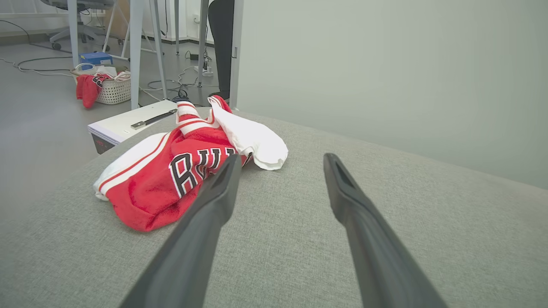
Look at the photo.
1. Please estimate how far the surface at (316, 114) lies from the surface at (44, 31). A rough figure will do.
3060mm.
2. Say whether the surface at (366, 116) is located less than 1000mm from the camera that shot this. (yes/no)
Yes.
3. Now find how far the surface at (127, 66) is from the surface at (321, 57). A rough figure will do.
1883mm.
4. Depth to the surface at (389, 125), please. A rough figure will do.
659mm.
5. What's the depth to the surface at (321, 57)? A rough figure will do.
619mm.
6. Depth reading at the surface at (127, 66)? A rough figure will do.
1783mm.
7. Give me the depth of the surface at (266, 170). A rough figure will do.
317mm.
